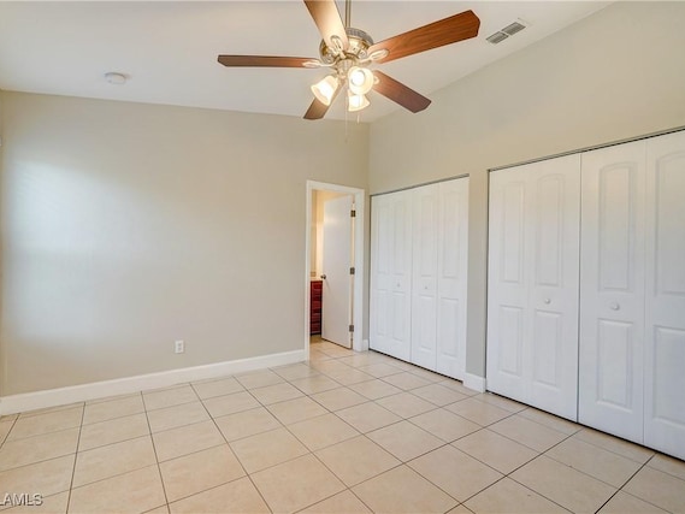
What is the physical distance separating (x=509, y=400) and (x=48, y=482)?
3.28 metres

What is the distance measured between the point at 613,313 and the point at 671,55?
5.43 feet

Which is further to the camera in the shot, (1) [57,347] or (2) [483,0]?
(1) [57,347]

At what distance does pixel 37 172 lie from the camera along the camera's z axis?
9.65ft

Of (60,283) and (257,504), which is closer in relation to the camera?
(257,504)

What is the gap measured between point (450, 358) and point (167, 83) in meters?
3.63

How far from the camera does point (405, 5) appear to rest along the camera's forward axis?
2205mm

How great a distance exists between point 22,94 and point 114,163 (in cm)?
79

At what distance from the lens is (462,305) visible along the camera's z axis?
3.50 m

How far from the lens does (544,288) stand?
285 centimetres

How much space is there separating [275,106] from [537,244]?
281 centimetres

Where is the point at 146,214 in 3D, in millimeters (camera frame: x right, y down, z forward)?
(-1822, -392, 3329)

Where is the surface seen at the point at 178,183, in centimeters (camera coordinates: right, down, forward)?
(-158, -71, 346)

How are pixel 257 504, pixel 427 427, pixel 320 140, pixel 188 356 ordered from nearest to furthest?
pixel 257 504 → pixel 427 427 → pixel 188 356 → pixel 320 140

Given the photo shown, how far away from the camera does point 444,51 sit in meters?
2.82

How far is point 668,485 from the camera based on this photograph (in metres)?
1.98

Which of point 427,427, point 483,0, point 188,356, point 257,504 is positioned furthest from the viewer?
point 188,356

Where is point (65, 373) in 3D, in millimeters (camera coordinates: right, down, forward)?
(-2353, 993, 3049)

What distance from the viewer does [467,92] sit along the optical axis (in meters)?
3.35

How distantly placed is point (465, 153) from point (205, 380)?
11.0ft

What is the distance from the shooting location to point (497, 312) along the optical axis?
3.17 metres

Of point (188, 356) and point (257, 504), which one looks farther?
point (188, 356)

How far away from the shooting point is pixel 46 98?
2963 millimetres
